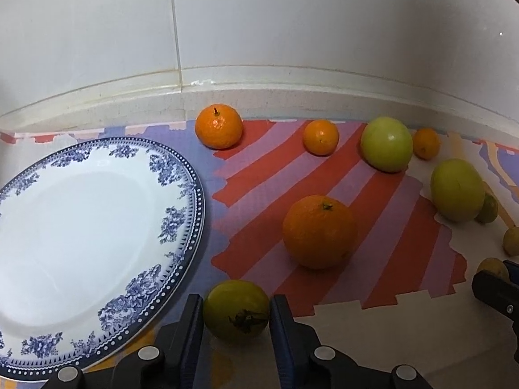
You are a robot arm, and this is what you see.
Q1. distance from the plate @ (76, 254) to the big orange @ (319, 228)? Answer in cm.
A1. approx. 15.0cm

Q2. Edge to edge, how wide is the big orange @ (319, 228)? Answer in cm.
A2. approx. 4.0cm

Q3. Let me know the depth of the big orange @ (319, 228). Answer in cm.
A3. approx. 13.4cm

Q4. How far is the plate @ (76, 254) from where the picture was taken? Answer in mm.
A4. approx. 159mm

